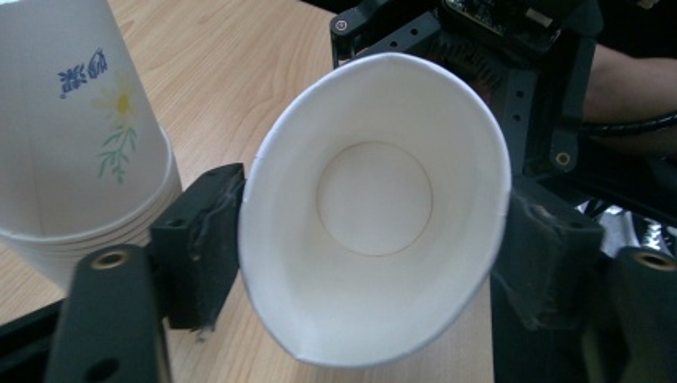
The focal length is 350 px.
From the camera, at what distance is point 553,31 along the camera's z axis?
14.0cm

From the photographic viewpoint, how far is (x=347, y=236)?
0.116 meters

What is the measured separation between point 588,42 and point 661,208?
1.044 feet

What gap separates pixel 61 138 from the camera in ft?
0.317

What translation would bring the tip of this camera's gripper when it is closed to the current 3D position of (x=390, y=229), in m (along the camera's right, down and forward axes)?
(0.007, 0.005, 0.000)

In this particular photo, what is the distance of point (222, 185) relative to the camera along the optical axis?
0.282 ft

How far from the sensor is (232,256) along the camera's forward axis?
85 mm

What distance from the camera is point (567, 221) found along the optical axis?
6.8 cm

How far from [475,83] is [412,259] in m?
0.094

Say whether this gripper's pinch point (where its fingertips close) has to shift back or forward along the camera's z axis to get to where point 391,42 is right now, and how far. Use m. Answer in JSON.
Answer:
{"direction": "forward", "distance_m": 0.033}

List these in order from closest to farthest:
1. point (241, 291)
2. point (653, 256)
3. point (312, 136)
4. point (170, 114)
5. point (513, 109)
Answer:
point (653, 256) < point (312, 136) < point (513, 109) < point (241, 291) < point (170, 114)

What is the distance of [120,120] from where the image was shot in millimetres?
110

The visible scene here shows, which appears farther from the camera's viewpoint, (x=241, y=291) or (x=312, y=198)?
(x=241, y=291)

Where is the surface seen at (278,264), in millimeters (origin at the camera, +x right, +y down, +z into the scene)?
(-16, 20, 94)

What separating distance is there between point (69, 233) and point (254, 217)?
8.2 centimetres

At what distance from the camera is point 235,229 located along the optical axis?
0.285 feet

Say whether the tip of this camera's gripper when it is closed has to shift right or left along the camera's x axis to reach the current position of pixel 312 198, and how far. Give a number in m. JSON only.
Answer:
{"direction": "left", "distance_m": 0.018}

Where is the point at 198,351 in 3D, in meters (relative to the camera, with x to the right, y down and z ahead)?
(-0.081, 0.093, 0.199)

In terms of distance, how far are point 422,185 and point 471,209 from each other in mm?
21

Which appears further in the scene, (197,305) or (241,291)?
(241,291)

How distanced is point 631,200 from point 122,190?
441mm

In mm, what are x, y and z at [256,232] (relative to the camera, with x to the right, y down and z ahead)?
(-21, 11, 90)

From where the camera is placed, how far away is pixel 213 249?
0.076m

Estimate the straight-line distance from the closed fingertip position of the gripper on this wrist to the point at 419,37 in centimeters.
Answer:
8.2

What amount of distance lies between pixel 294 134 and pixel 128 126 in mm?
63

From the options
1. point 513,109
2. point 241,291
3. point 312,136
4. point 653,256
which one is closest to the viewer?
point 653,256
